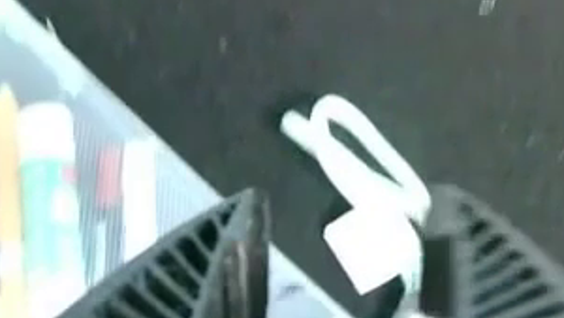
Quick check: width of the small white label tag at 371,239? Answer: approximately 3.2 cm
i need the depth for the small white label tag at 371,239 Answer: approximately 33.2 cm
